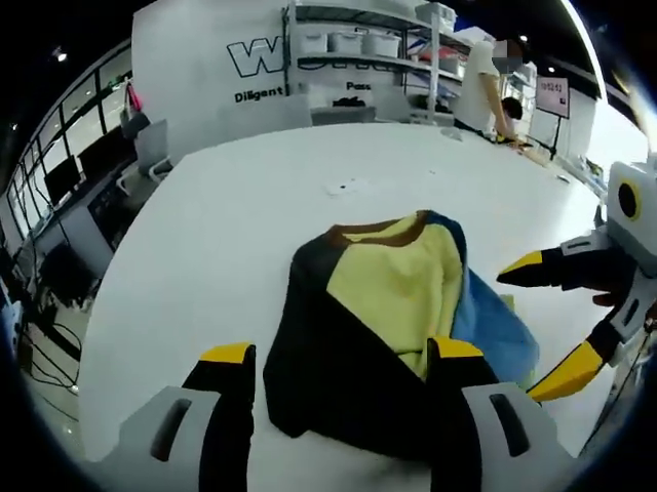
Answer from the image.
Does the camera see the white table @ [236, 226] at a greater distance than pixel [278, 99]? Nope.
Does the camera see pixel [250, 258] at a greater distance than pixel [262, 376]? Yep.
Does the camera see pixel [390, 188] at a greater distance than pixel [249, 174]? Nope.
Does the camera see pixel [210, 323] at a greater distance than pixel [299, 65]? Nope.
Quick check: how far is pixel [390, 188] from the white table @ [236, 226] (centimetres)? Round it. About 28 cm.
